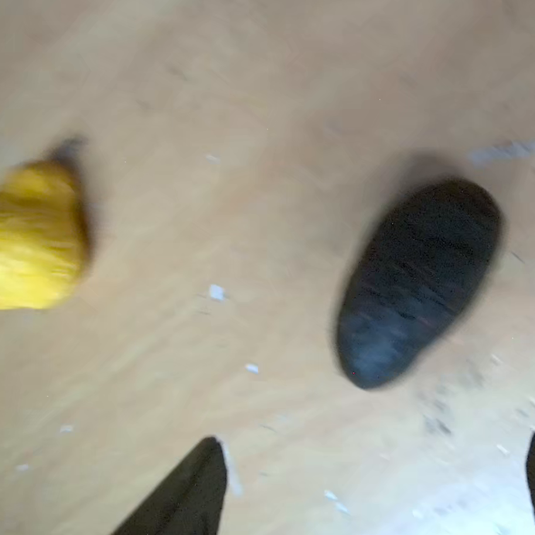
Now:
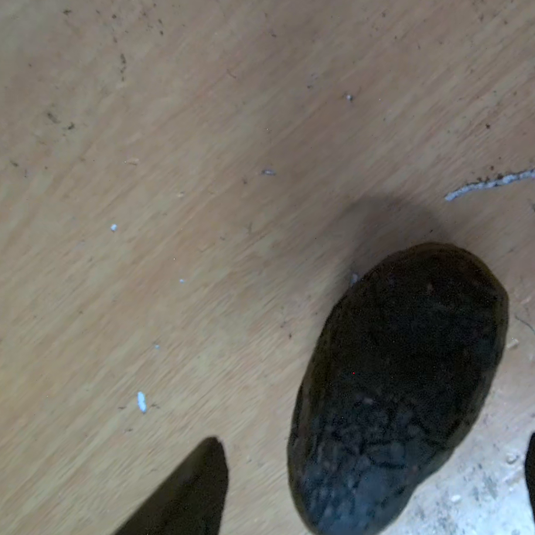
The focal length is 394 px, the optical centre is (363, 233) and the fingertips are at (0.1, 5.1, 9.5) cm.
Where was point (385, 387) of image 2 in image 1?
[410, 259]
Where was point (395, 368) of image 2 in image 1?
[419, 246]
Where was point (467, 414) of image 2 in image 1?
[468, 292]
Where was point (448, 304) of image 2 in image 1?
[462, 210]
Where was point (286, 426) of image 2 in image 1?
[325, 319]
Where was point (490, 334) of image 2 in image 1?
[491, 238]
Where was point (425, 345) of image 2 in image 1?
[442, 233]
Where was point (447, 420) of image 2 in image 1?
[454, 288]
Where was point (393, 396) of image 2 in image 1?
[415, 266]
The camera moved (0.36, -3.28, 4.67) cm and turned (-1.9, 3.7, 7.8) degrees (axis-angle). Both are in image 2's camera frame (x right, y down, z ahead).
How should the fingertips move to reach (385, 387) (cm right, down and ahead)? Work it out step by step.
Match in image 1: (410, 259)
Lens distortion: small
Without the rotation = (410, 259) rotated by (1.9, -3.7, -7.8) degrees = (387, 241)
Parallax in y = 241 − 387 = -146 px
Pixels from centre = 241 − 233 = 8 px
Depth = (focal length × move down − pixels from centre × move ahead) / parallax = (394 × (-3.28) − 8 × 4.67) / (-146) = (-1292.32 − 37.36) / (-146) = -1329.68 / (-146) = 9.1 cm
Right of the camera ≈ 0.5 cm
Down from the camera ≈ 3.3 cm
Offset = (right, down, depth) − fingertips = (0.5, 3.3, 9.1) − (0.1, 5.1, 9.5) = (0.4, -1.8, -0.4) cm
Is that point where the fingertips would close? maybe
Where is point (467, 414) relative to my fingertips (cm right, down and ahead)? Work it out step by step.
Match in image 1: (468, 292)
Lens distortion: small
Without the rotation = (468, 292) rotated by (1.9, -3.7, -7.8) degrees = (447, 265)
Parallax in y = 265 − 414 = -149 px
Pixels from centre = 265 − 233 = 32 px
Depth = (focal length × move down − pixels from centre × move ahead) / parallax = (394 × (-3.28) − 32 × 4.67) / (-149) = (-1292.32 − 149.44) / (-149) = -1441.76 / (-149) = 9.7 cm
Right of the camera ≈ 2.5 cm
Down from the camera ≈ 4.2 cm
Offset = (right, down, depth) − fingertips = (2.5, 4.2, 9.7) − (0.1, 5.1, 9.5) = (2.4, -0.9, 0.2) cm
Is that point where the fingertips would close? maybe
